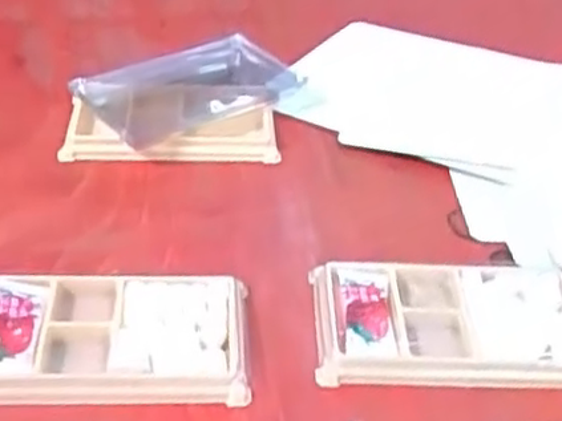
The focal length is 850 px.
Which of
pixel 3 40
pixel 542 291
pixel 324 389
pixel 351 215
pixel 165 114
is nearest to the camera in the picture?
pixel 324 389

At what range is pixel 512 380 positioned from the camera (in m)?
0.404

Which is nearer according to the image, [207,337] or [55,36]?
[207,337]

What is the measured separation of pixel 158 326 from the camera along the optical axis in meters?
0.413

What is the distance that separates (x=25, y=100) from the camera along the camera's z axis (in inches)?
22.93

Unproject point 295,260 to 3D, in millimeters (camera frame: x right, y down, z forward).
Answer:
(8, 28, 475)

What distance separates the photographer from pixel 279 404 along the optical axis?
1.286 feet

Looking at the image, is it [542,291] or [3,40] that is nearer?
[542,291]

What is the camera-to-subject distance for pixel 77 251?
1.548 feet

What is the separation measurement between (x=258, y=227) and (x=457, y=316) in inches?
5.08

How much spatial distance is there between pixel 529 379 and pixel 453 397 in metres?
0.039

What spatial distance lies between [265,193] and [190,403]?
0.167m

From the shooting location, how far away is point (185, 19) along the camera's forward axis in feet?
2.370

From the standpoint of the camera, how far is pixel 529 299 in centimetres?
44.0

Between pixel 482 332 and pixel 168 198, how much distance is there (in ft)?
0.666

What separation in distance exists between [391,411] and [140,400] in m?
0.115

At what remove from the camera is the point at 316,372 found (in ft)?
1.317

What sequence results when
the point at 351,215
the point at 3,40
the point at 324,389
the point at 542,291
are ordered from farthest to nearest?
the point at 3,40, the point at 351,215, the point at 542,291, the point at 324,389

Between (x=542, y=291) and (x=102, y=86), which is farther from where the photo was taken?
(x=102, y=86)

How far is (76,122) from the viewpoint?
21.91 inches

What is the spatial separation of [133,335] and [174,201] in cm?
12.5

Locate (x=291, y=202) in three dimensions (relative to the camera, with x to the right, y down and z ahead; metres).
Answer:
(0.006, -0.005, 0.513)

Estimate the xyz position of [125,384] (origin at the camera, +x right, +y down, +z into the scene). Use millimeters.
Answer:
(-70, 79, 383)
